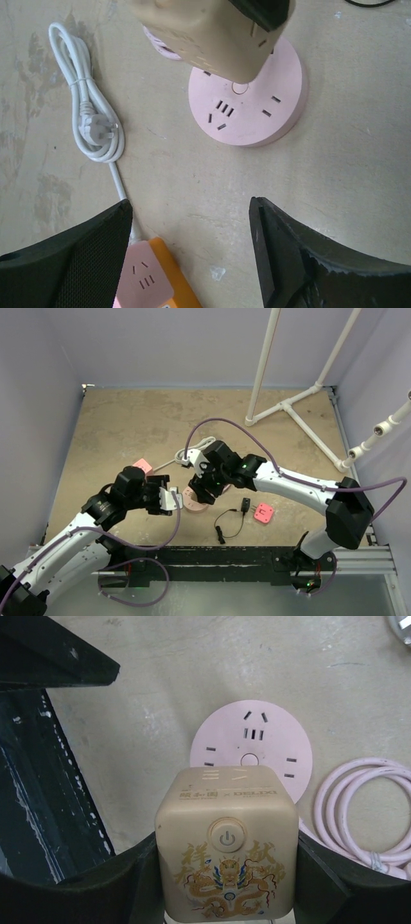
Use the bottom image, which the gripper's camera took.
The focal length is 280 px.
The straight-line distance between point <119, 691> and the beige cube plug at pixel <225, 857> is 22.2 cm.
The image puts the beige cube plug at pixel <225, 857> at a depth of 10.4 cm.
Between point <401, 704> and point <358, 647>, the distance is 6.1 cm.
The distance of point <187, 741> from point <317, 869> is about 19.8 cm.
The depth at point <119, 691> is 27.6 cm.
The distance between the camera and point <187, 741> comes out to 26.6 cm.
